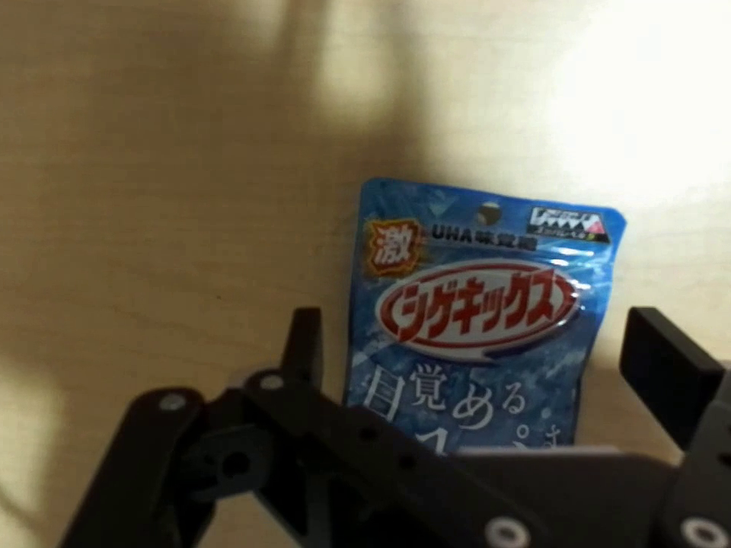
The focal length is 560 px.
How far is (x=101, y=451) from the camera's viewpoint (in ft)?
0.710

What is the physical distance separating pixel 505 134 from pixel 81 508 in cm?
16.1

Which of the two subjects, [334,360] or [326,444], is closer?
[326,444]

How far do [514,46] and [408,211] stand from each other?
6.5 centimetres

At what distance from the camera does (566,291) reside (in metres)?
0.184

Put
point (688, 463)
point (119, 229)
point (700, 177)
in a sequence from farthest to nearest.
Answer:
point (119, 229) → point (700, 177) → point (688, 463)

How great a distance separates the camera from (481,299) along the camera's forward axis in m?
0.186

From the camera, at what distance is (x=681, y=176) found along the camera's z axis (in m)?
0.184

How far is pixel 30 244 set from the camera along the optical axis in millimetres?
212

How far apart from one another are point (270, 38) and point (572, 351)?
0.149m

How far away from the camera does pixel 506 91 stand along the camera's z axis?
0.188 metres

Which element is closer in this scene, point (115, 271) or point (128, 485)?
point (128, 485)

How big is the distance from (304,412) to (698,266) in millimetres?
150

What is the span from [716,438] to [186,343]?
0.171 m

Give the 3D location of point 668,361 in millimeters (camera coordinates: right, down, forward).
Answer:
(74, 21, 136)

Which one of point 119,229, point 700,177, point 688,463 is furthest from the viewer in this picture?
point 119,229

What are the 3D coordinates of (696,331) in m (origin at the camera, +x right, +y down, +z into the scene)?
(0.112, 0.019, 0.188)

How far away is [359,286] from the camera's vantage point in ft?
0.630

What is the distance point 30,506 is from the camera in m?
0.222

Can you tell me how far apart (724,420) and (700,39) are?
0.140 metres

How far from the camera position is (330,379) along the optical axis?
0.666 feet

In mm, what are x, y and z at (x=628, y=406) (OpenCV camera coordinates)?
(91, 46, 192)
